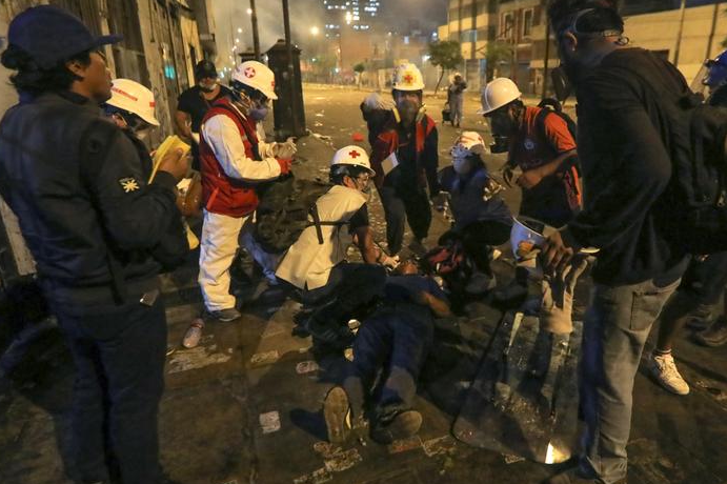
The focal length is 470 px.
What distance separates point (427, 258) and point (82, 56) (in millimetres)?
2587

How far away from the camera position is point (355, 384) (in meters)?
2.66

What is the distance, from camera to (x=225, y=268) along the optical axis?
4047 mm

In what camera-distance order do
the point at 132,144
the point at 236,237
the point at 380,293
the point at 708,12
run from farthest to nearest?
the point at 708,12
the point at 236,237
the point at 380,293
the point at 132,144

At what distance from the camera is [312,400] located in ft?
10.00

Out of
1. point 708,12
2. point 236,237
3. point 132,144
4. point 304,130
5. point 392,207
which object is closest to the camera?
point 132,144

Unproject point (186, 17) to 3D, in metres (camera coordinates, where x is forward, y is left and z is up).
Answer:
(18.74, 6.90, 8.85)

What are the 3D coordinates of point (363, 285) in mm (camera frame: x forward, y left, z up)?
(3452, -7, -313)

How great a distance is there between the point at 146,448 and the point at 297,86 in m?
12.9

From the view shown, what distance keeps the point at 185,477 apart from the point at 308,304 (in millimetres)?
1468

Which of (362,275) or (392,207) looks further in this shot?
(392,207)

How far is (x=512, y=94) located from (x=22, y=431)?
416cm

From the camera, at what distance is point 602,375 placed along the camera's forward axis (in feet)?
6.65

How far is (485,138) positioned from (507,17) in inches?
1413

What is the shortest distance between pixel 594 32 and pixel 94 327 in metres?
2.38

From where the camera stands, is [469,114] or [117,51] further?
[469,114]

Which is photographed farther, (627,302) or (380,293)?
(380,293)

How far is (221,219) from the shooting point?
12.9ft

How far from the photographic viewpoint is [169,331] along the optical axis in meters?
3.96

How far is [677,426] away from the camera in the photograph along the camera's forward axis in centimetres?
259

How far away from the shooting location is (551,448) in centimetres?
248

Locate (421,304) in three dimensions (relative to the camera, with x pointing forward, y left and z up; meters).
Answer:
(2.99, -0.37, -0.39)

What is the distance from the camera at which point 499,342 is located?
3.47m
